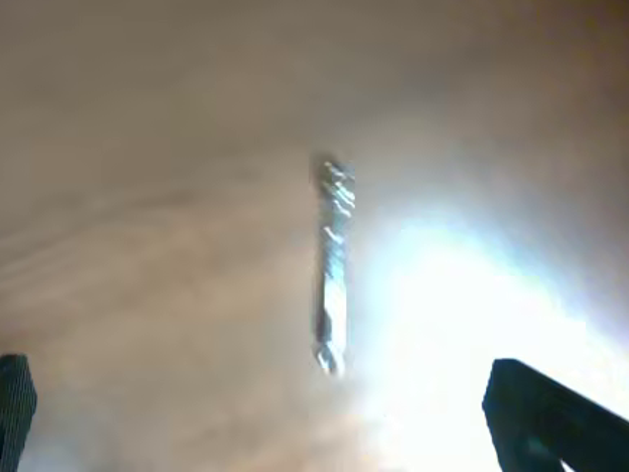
**To center the gripper on the silver wrench at 331,261, go left or right?**
That's right.

**From the fingertips, how far forward (along the gripper axis) is the silver wrench at 331,261?**
24.6 centimetres or so.

